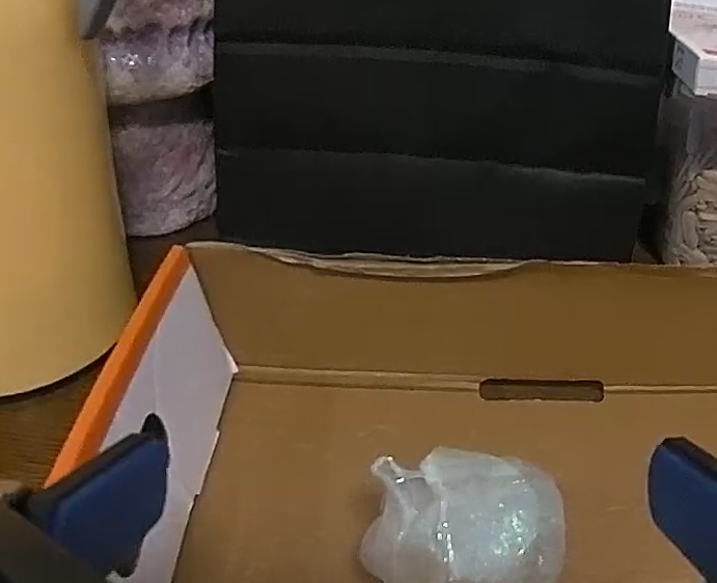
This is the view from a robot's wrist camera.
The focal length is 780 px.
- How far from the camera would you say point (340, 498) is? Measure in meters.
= 0.298
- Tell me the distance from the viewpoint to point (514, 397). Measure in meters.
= 0.349
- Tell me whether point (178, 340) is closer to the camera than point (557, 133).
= yes
